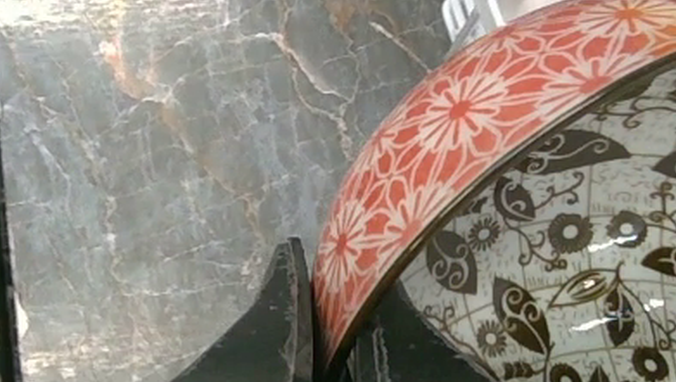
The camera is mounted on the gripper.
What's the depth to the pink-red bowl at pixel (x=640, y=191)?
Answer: 0.163 meters
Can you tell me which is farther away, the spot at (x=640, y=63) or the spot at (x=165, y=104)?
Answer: the spot at (x=165, y=104)
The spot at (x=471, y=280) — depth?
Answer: 0.167 meters
